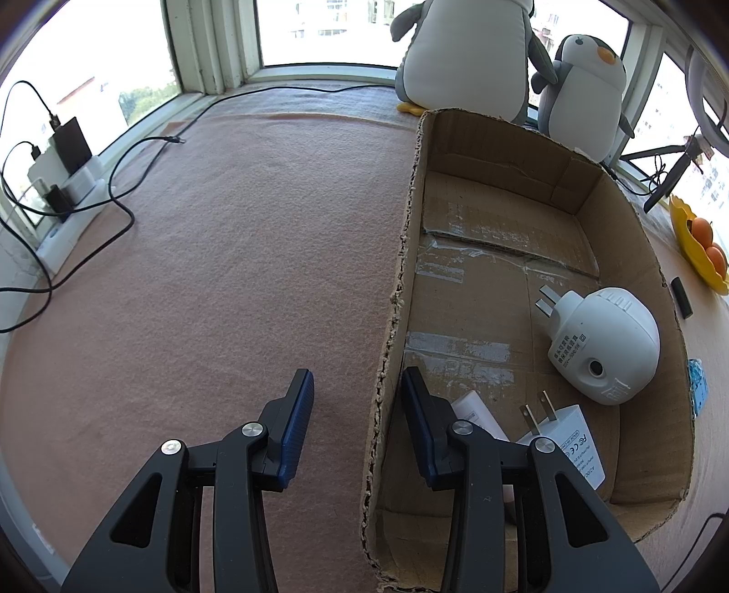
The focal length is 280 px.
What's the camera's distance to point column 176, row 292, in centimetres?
15.5
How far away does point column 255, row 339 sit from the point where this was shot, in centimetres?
14.2
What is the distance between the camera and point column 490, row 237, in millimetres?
174
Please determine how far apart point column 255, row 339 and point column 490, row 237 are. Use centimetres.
16.1
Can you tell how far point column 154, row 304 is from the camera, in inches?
5.9
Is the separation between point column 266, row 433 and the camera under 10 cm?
Yes.
